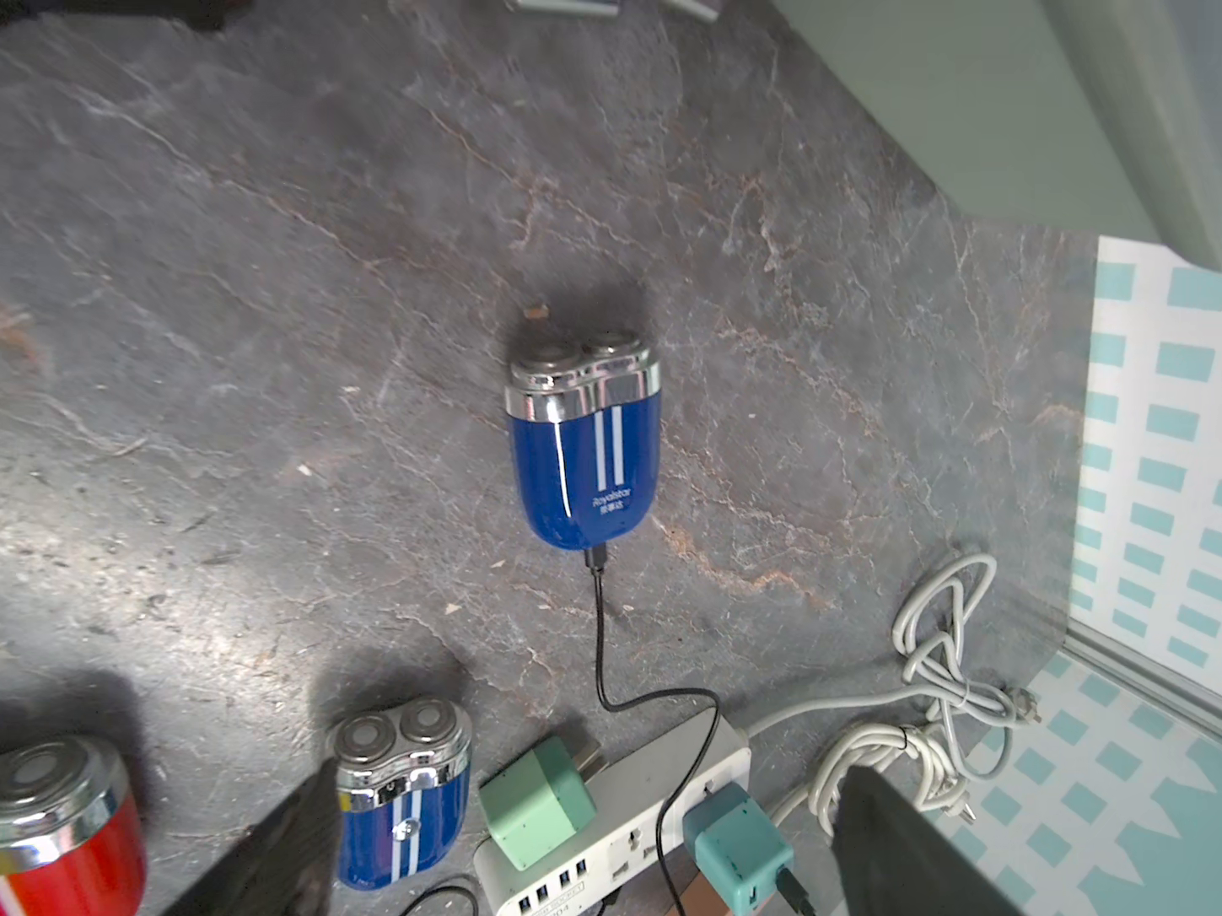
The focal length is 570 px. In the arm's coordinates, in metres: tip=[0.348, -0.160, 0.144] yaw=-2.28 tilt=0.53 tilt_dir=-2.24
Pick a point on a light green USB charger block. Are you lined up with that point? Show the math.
Light green USB charger block: pixel (535, 799)
Going straight down, the gripper lands at: (395, 500)
Error right in the image ≈ 0.037 m
Error up in the image ≈ -0.143 m
Image right, in the arm's axes = (cos(yaw), sin(yaw)) = (cos(-2.28), sin(-2.28)) = (-0.651, -0.759)
Image up, in the arm's axes = (-sin(yaw), cos(yaw)) = (0.759, -0.651)
Move = error right × image right + error up × image up = 0.037 × (-0.651, -0.759) + (-0.143) × (0.759, -0.651) = (-0.133, 0.065) m
New position = tip + move = (0.348, -0.160) + (-0.133, 0.065) = (0.215, -0.095) m
Length of the move = √((-0.133)² + 0.065²) = 0.148 m
Lined up (within 0.02 m)? 0.148 ≥ 0.02, so no
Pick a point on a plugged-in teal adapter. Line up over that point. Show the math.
Plugged-in teal adapter: pixel (737, 841)
Going straight down, the gripper lands at: (395, 500)
Error right in the image ≈ 0.136 m
Error up in the image ≈ -0.198 m
Image right, in the arm's axes = (cos(yaw), sin(yaw)) = (cos(-2.28), sin(-2.28)) = (-0.651, -0.759)
Image up, in the arm's axes = (-sin(yaw), cos(yaw)) = (0.759, -0.651)
Move = error right × image right + error up × image up = 0.136 × (-0.651, -0.759) + (-0.198) × (0.759, -0.651) = (-0.239, 0.026) m
New position = tip + move = (0.348, -0.160) + (-0.239, 0.026) = (0.109, -0.134) m
Length of the move = √((-0.239)² + 0.026²) = 0.240 m
Lined up to begin with (within 0.02 m)? 0.240 ≥ 0.02, so no
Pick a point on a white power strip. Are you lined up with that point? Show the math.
White power strip: pixel (540, 897)
Going straight down, the gripper lands at: (395, 500)
Error right in the image ≈ 0.034 m
Error up in the image ≈ -0.201 m
Image right, in the arm's axes = (cos(yaw), sin(yaw)) = (cos(-2.28), sin(-2.28)) = (-0.651, -0.759)
Image up, in the arm's axes = (-sin(yaw), cos(yaw)) = (0.759, -0.651)
Move = error right × image right + error up × image up = 0.034 × (-0.651, -0.759) + (-0.201) × (0.759, -0.651) = (-0.175, 0.105) m
New position = tip + move = (0.348, -0.160) + (-0.175, 0.105) = (0.173, -0.055) m
Length of the move = √((-0.175)² + 0.105²) = 0.204 m
Lined up (within 0.02 m)? 0.204 ≥ 0.02, so no
